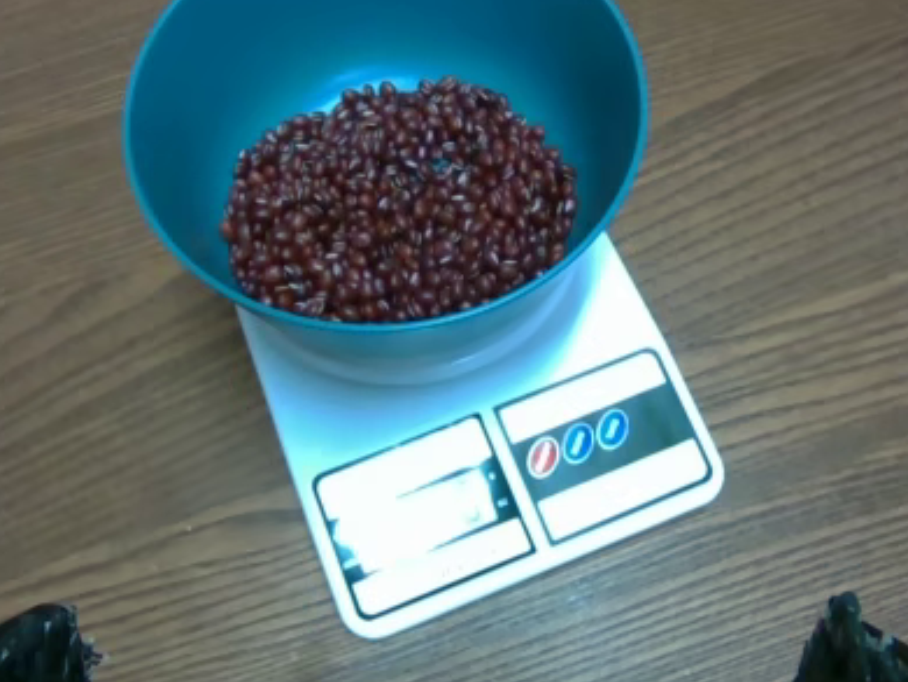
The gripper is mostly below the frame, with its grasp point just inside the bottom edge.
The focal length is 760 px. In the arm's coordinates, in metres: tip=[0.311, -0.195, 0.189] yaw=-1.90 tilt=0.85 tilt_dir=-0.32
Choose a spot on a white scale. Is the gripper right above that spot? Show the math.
White scale: at (480, 471)
Going straight down, the gripper lands at: (457, 679)
Offset right in the image ≈ 0.009 m
Offset up in the image ≈ 0.073 m
Image right, in the arm's axes = (cos(yaw), sin(yaw)) = (cos(-1.90), sin(-1.90)) = (-0.323, -0.946)
Image up, in the arm's axes = (-sin(yaw), cos(yaw)) = (0.946, -0.323)
Move = offset right × image right + offset up × image up = 0.009 × (-0.323, -0.946) + 0.073 × (0.946, -0.323) = (0.066, -0.032) m
Target = tip + move = (0.311, -0.195) + (0.066, -0.032) = (0.377, -0.227) m
Length of the move = √(0.066² + (-0.032)²) = 0.073 m
Lined up (within 0.02 m)? 0.073 ≥ 0.02, so no
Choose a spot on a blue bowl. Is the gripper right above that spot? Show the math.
Blue bowl: at (278, 33)
Going straight down, the gripper lands at: (457, 679)
Offset right in the image ≈ -0.070 m
Offset up in the image ≈ 0.230 m
Image right, in the arm's axes = (cos(yaw), sin(yaw)) = (cos(-1.90), sin(-1.90)) = (-0.323, -0.946)
Image up, in the arm's axes = (-sin(yaw), cos(yaw)) = (0.946, -0.323)
Move = offset right × image right + offset up × image up = -0.070 × (-0.323, -0.946) + 0.230 × (0.946, -0.323) = (0.240, -0.008) m
Target = tip + move = (0.311, -0.195) + (0.240, -0.008) = (0.551, -0.203) m
Length of the move = √(0.240² + (-0.008)²) = 0.240 m
Lined up (within 0.02 m)? 0.240 ≥ 0.02, so no
